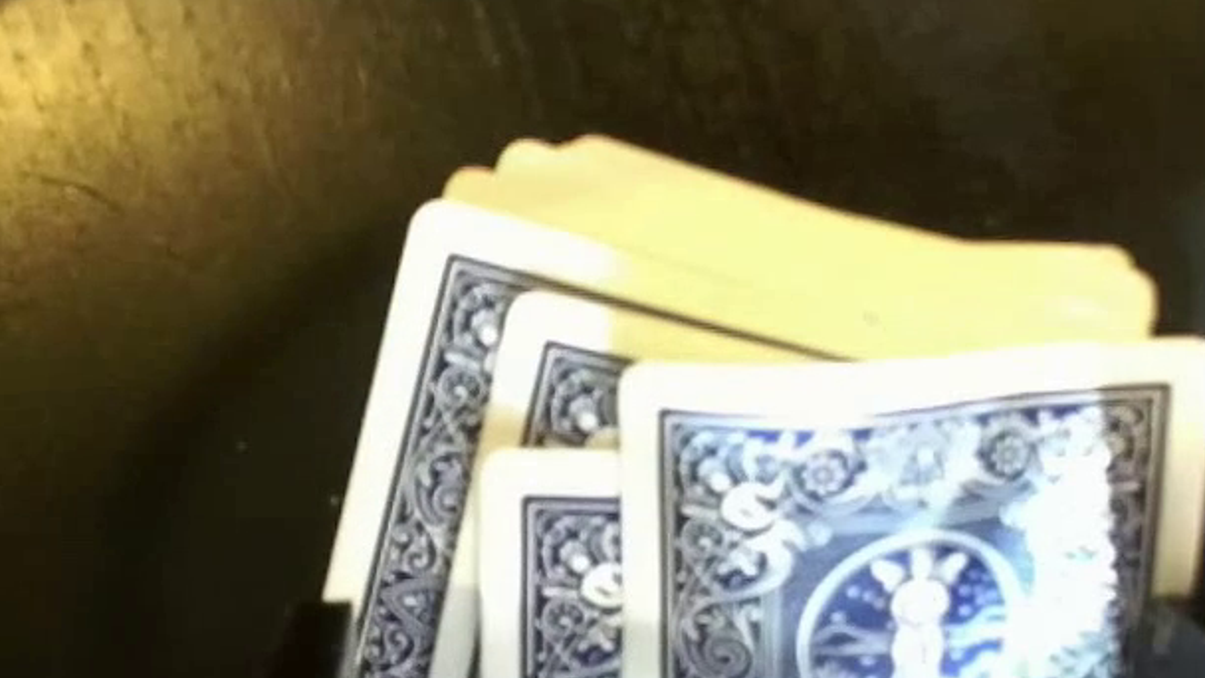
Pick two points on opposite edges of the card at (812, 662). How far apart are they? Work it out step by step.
Physical size ≈ 5.2 cm
Edges: (624, 663), (1121, 661)
Size in the image = √((1121 - 624)² + (663 - 661)²) = 497 px
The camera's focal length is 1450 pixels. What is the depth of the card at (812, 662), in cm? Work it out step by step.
Depth = focal length × physical size / size in the image = 1450 × 5.2 / 497 = 15.2 cm
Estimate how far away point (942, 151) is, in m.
0.15
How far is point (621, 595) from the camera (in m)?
0.15
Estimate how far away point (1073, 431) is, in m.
0.14
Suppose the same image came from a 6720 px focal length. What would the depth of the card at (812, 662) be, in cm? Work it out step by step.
Depth = focal length × physical size / size in the image = 6720 × 5.2 / 497 = 70.3 cm
